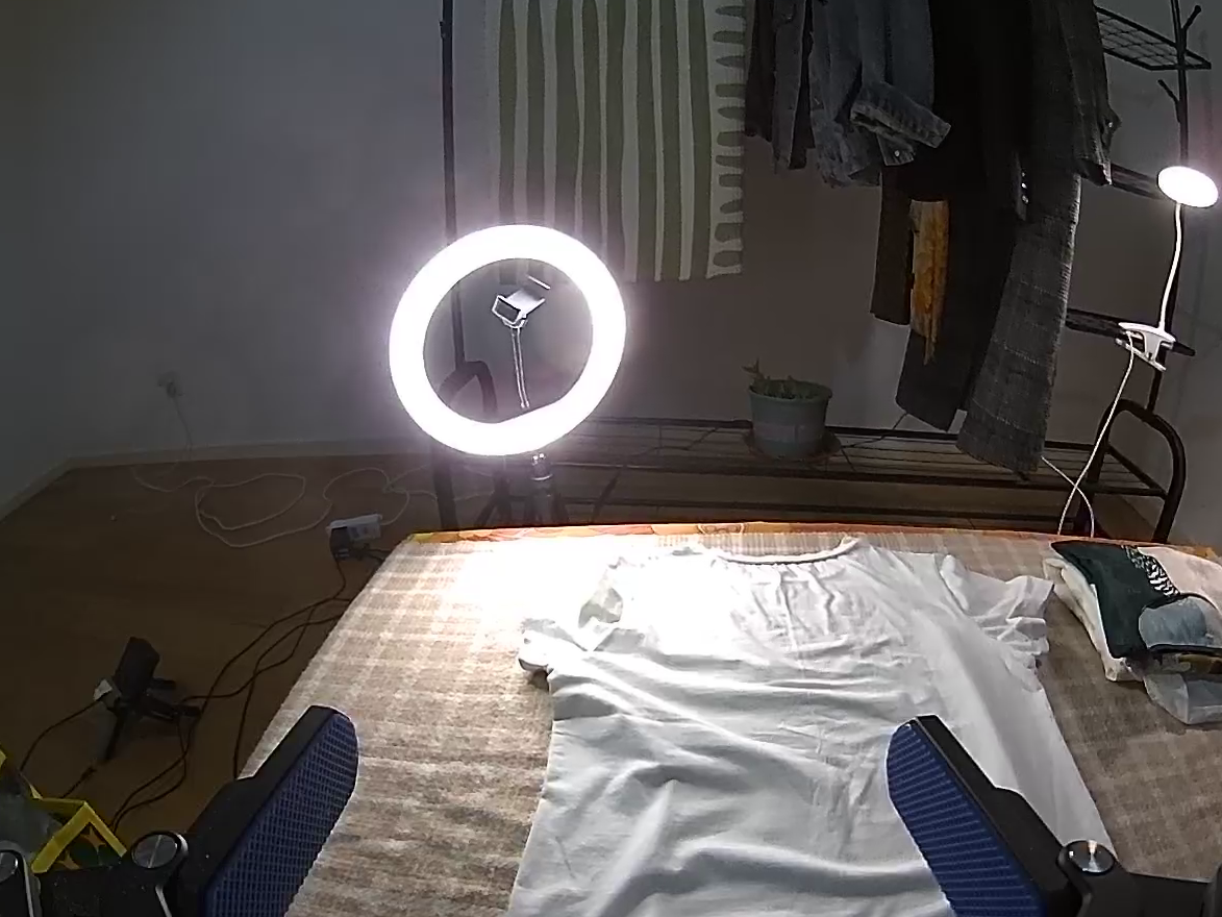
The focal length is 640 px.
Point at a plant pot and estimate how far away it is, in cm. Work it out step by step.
Pixel: (790, 428)
Edge pixels: (752, 425), (824, 420)
Span in the image = sqrt((824 - 752)^2 + (425 - 420)^2) = 72 px
Real span ≈ 13.1 cm
Depth = focal length * real span / span in the image = 640 * 13.1 / 72 = 116.4 cm
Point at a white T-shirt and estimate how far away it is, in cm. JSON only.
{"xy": [726, 894], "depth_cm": 33.8}
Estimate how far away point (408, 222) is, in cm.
147.6
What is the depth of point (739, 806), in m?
0.396
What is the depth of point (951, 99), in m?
0.641
